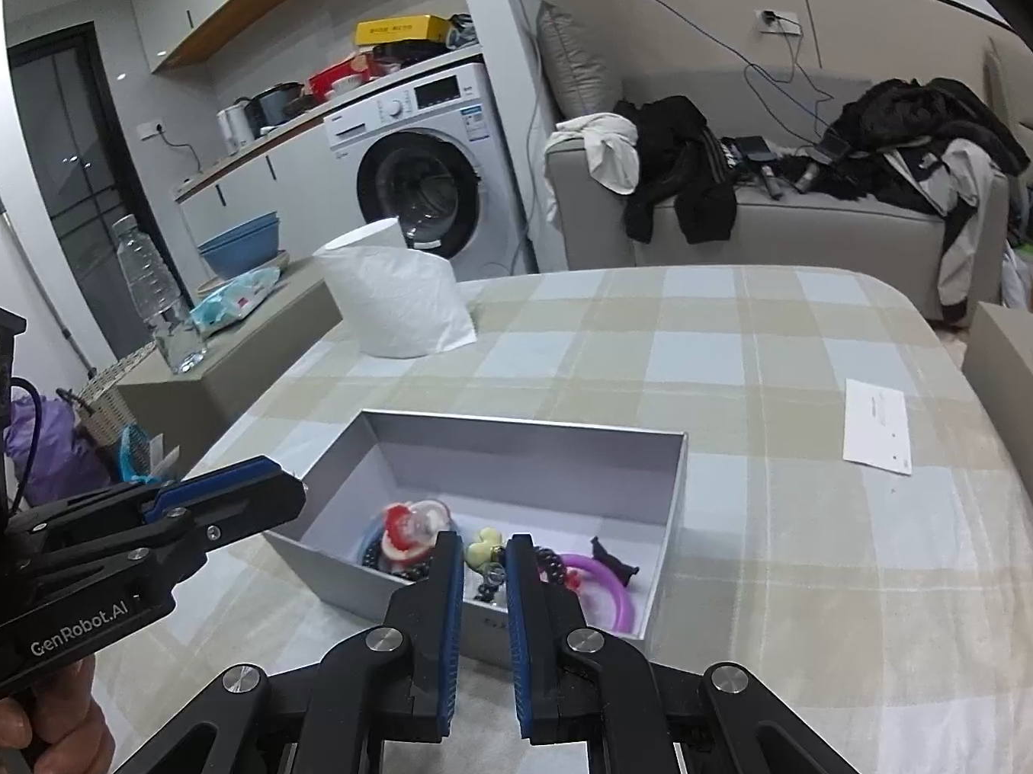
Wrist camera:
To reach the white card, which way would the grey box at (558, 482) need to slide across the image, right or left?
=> Right
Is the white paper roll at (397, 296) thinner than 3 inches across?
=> No
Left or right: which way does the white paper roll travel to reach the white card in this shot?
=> Right
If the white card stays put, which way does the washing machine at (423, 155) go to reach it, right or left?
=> Right
